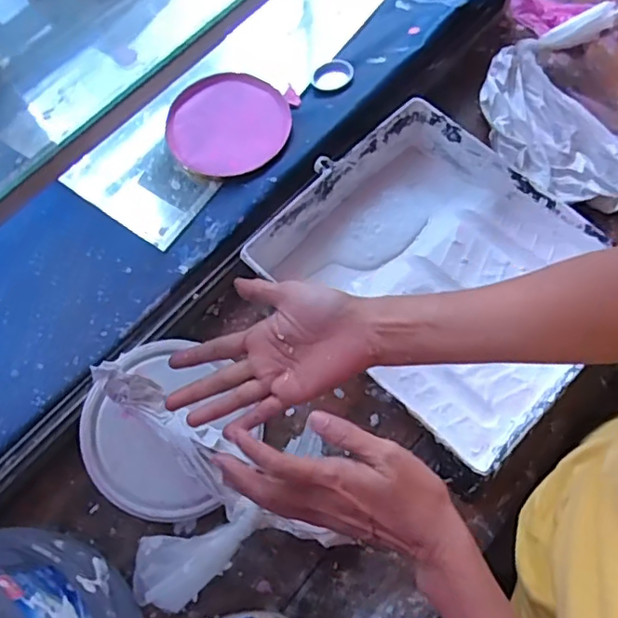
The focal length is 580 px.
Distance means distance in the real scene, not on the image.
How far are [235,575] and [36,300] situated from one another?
36.9cm

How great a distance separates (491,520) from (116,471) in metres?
0.386

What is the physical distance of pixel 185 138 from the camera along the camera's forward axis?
707 millimetres

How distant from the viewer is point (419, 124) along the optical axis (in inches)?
27.89

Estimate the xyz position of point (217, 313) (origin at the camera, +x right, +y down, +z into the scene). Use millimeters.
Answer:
(-107, 5, 672)

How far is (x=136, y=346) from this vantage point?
0.613 metres

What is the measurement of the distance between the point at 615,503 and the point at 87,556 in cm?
44.2

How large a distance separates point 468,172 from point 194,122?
0.339 metres

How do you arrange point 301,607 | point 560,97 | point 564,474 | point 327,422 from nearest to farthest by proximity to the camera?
point 327,422
point 564,474
point 301,607
point 560,97

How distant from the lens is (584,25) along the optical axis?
751 millimetres

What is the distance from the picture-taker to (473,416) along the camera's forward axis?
58.9 cm

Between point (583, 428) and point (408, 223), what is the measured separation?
30.2 cm

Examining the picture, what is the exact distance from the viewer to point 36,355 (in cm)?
62.1

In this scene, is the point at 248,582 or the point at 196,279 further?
the point at 196,279

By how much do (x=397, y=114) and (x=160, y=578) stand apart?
0.554 metres

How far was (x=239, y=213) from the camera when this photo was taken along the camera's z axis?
65.1 cm

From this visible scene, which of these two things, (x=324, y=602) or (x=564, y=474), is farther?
(x=324, y=602)

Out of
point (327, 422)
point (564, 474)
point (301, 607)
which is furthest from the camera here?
point (301, 607)

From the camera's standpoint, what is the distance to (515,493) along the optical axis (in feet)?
1.943

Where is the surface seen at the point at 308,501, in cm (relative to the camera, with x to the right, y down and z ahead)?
(0.0, 13.0, 38.9)

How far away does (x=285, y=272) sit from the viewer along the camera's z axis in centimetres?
67.6

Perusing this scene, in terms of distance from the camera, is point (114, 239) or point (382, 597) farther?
point (114, 239)

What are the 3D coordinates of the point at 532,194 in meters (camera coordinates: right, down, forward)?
(0.253, -0.130, 0.654)
